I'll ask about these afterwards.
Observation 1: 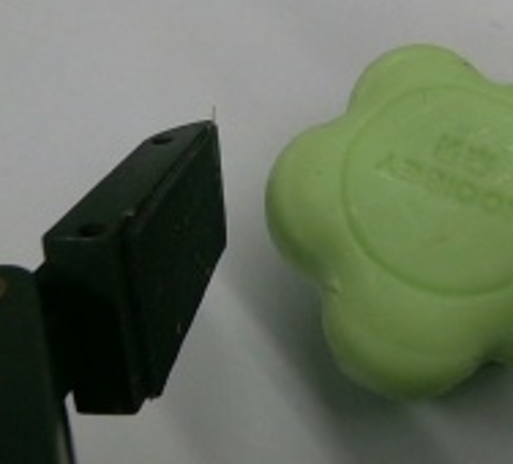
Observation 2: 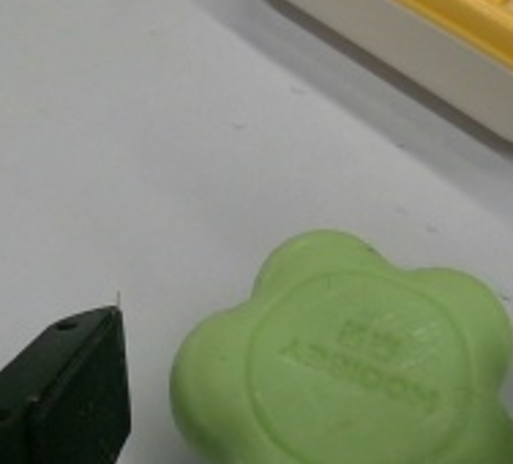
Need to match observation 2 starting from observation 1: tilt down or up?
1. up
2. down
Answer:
1
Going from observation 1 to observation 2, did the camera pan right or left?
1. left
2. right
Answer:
2
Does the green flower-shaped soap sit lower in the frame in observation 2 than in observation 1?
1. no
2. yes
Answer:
2
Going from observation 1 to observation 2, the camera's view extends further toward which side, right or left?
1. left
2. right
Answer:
2
